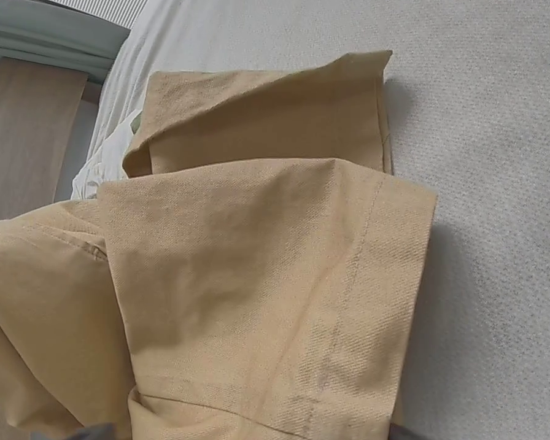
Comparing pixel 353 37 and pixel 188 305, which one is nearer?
pixel 188 305

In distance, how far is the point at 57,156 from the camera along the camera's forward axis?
0.974 meters

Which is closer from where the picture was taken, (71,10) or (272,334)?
(272,334)

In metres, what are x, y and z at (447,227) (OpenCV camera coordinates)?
(0.064, 0.002, 0.111)

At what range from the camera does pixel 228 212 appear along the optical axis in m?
0.126

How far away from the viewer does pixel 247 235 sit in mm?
125

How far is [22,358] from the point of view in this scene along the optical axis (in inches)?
4.43

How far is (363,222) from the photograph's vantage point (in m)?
0.096

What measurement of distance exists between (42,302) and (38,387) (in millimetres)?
50

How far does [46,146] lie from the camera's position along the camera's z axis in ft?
3.160

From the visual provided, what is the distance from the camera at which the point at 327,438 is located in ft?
0.230

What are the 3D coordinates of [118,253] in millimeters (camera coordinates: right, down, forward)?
(-69, 14, 130)

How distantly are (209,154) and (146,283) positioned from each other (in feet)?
0.212

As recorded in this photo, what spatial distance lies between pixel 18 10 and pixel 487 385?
150.2 centimetres

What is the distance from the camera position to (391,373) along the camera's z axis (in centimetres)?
7.4

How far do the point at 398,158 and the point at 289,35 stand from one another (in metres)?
0.141

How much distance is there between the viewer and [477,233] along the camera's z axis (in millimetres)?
102

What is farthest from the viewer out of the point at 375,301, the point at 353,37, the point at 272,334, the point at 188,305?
the point at 353,37

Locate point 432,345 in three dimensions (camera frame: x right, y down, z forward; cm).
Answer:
(5.8, 4.4, 10.4)

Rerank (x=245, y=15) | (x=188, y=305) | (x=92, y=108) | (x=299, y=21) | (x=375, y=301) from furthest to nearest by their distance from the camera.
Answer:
(x=92, y=108), (x=245, y=15), (x=299, y=21), (x=188, y=305), (x=375, y=301)

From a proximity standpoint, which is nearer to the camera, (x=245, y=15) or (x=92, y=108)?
(x=245, y=15)

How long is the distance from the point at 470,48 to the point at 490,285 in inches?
3.72

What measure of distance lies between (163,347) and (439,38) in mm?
190
